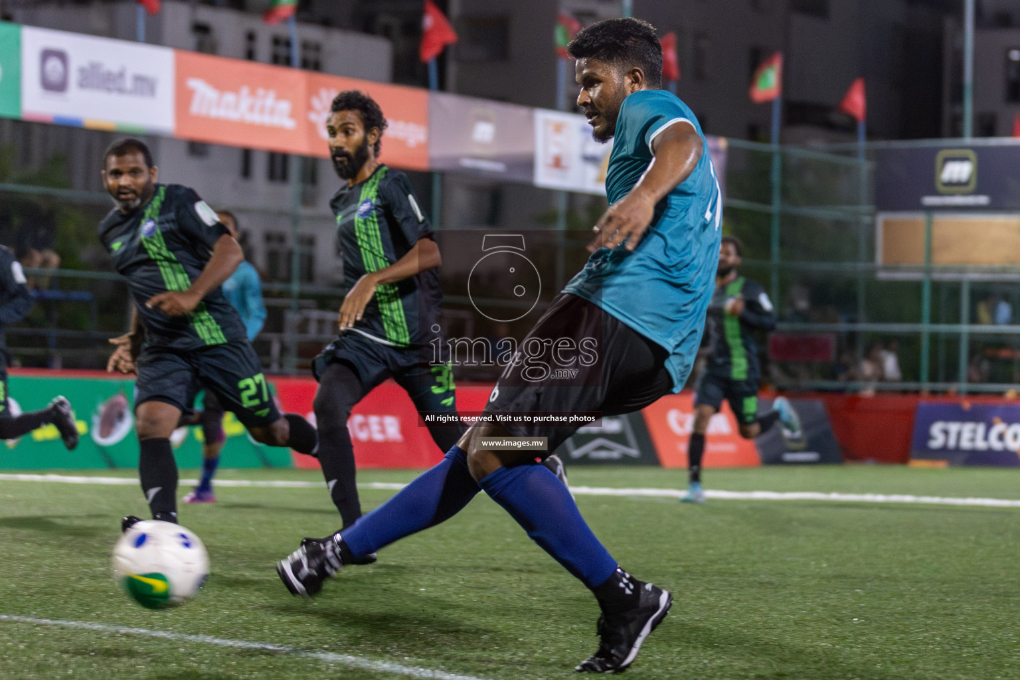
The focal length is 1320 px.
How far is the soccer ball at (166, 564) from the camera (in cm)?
404.7
